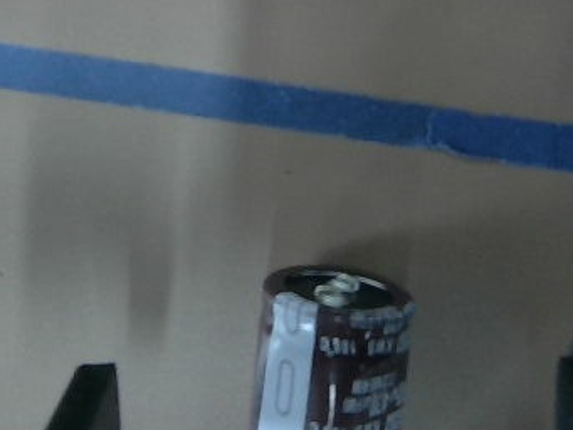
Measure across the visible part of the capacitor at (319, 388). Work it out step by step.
Actual span ≈ 2.8 cm
Endpoints: (256, 382), (403, 397)
Apparent span = √((403 − 256)² + (397 − 382)²) = 148 px
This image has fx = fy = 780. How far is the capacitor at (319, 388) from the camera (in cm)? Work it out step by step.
Depth = focal length × actual span / apparent span = 780 × 2.8 / 148 = 14.8 cm
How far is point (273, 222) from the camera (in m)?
0.169
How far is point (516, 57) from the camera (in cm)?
16.3
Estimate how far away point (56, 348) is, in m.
0.174
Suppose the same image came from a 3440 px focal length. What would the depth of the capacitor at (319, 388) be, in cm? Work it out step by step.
Depth = focal length × actual span / apparent span = 3440 × 2.8 / 148 = 65.1 cm
